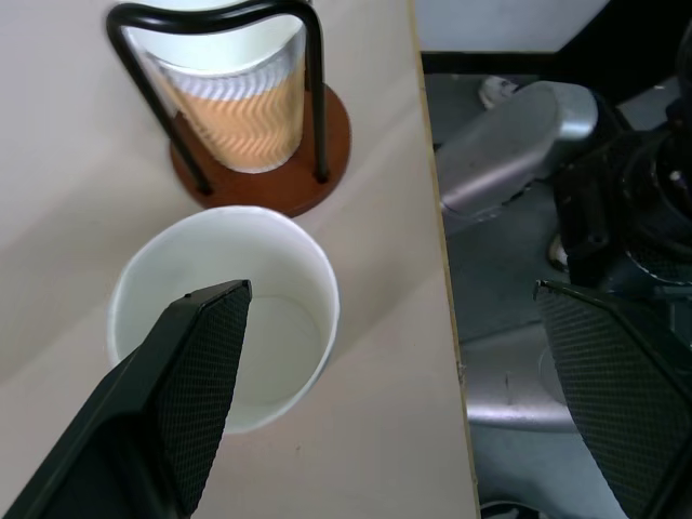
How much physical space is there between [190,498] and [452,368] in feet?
0.572

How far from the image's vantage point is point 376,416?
21.5cm

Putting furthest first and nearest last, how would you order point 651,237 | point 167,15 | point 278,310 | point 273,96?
point 651,237 → point 278,310 → point 273,96 → point 167,15

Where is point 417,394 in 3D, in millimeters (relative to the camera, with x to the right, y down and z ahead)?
(36, 68, 220)

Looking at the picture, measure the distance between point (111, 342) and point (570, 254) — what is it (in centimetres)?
36.0

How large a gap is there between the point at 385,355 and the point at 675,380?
169mm

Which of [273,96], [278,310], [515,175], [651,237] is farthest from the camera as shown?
[515,175]

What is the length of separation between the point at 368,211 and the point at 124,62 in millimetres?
142

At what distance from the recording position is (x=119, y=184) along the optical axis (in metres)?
0.248

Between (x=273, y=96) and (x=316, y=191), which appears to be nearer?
(x=273, y=96)

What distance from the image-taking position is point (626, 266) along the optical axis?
317 mm

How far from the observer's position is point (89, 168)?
0.251 m

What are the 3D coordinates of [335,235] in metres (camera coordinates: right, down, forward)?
(-0.007, -0.015, 0.244)

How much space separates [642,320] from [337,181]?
0.193 m

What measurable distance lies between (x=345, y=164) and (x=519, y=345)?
0.238 m

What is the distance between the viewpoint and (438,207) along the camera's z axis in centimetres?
25.3

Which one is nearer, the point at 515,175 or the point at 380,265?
the point at 380,265

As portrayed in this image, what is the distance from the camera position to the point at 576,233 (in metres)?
0.360

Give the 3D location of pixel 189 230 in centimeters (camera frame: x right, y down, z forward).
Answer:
(-5.5, -1.1, 14.8)

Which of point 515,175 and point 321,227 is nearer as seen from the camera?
point 321,227

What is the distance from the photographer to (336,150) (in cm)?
25.0

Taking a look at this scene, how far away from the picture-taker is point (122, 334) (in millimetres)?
132

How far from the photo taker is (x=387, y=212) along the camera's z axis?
0.817 feet
